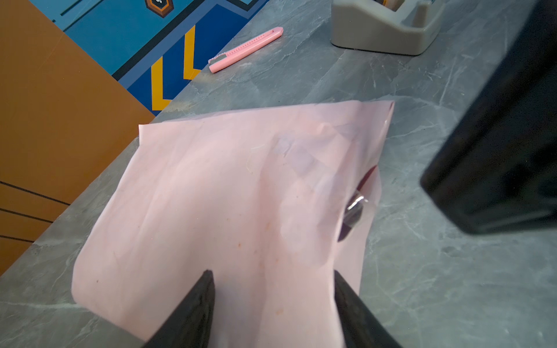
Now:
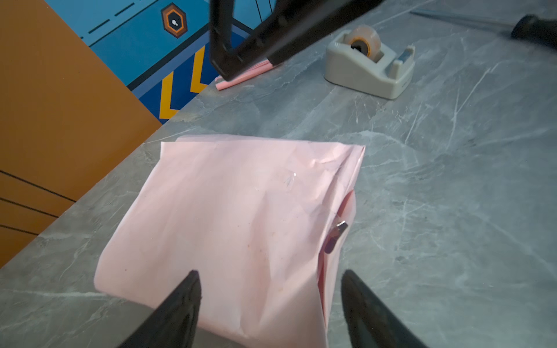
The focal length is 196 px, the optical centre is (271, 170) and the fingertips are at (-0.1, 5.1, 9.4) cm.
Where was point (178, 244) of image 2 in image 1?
[155, 247]
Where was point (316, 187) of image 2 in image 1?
[327, 157]
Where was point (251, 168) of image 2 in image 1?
[243, 145]
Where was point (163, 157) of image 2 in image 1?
[142, 143]
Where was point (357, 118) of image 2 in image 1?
[375, 82]
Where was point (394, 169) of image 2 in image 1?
[428, 137]
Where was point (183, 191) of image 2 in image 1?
[164, 178]
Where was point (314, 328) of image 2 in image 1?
out of view
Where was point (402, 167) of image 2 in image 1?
[439, 133]
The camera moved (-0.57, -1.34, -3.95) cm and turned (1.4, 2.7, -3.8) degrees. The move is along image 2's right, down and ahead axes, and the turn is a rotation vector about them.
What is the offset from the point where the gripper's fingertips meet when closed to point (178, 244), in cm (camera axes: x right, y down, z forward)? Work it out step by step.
Same point in image 1: (155, 247)
Lens distortion: small
Corrected for the turn = (155, 247) rotated by (-1.4, -2.7, 3.8) degrees = (136, 247)
Shift in x = 136 − 178 = -42 px
Pixels from centre = 136 − 271 = -135 px
Depth = (focal length × move right − pixels from centre × move ahead) / shift = (196 × (-0.57) − (-135) × (-3.95)) / (-42) = (-111.72 − 533.25) / (-42) = -644.97 / (-42) = 15.4 cm
Right of the camera ≈ -7.3 cm
Down from the camera ≈ 5.5 cm
Offset = (right, down, depth) − fingertips = (-7.3, 5.5, 15.4) − (-0.1, 5.1, 9.4) = (-7.2, 0.4, 6.0) cm
Between the fingers? no
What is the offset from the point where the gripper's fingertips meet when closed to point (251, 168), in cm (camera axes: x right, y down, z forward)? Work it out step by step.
Same point in image 1: (243, 145)
Lens distortion: small
Corrected for the turn = (243, 145) rotated by (-1.4, -2.7, 3.8) degrees = (235, 148)
Shift in y = 148 − 168 = -20 px
Pixels from centre = 148 − 170 = -22 px
Depth = (focal length × move down − pixels from centre × move ahead) / shift = (196 × (-1.34) − (-22) × (-3.95)) / (-20) = (-262.64 − 86.9) / (-20) = -349.54 / (-20) = 17.5 cm
Right of the camera = (x − centre x) × depth / focal length = (251 − 271) × 17.5 / 196 = -1.8 cm
Down from the camera = (y − centre y) × depth / focal length = (168 − 170) × 17.5 / 196 = -0.2 cm
Offset = (right, down, depth) − fingertips = (-1.8, -0.2, 17.5) − (-0.1, 5.1, 9.4) = (-1.7, -5.3, 8.1) cm
Between the fingers? no
